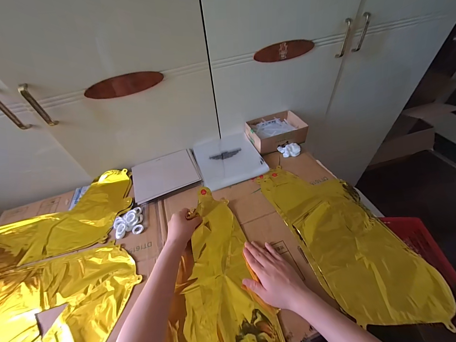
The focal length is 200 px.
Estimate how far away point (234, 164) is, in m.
0.654
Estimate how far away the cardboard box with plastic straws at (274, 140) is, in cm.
69.3
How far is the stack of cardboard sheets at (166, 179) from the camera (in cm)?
63.2
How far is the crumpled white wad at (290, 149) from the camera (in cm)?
65.8
